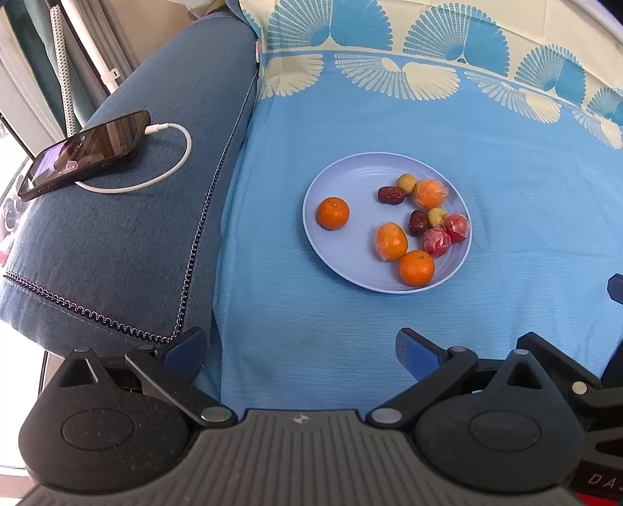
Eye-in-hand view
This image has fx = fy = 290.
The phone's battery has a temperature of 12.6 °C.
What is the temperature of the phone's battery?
12.6 °C
Is the dark blue cushion located at (156,234) located more distant from the camera compared to the plastic-wrapped orange located at (391,241)?
No
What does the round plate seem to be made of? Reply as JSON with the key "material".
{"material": "plastic"}
How far is the dark red date located at (391,195) from me, looking through this camera?
13.2 inches
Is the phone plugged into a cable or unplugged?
The phone has a white cable plugged into it.
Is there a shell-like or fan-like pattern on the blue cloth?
Yes, there is a row of fan-like shapes along the cloth.
Checking: how far is the pale blue plate located at (331,245) from my camera right now?
12.7 inches
